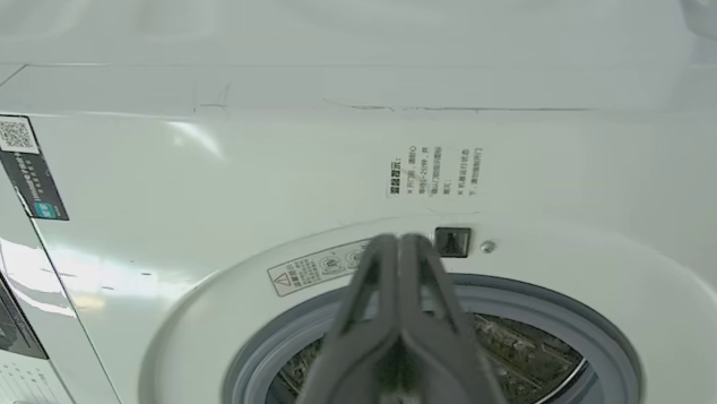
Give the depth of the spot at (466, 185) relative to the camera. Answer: approximately 29.5 centimetres
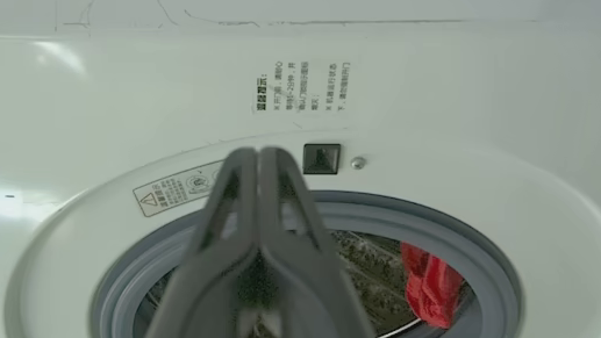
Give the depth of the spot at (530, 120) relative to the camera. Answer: approximately 31.7 centimetres
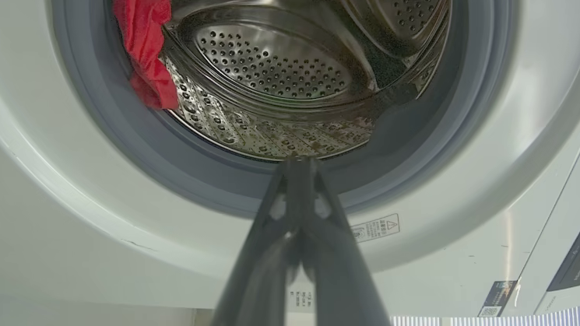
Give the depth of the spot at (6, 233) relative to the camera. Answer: approximately 41.5 centimetres
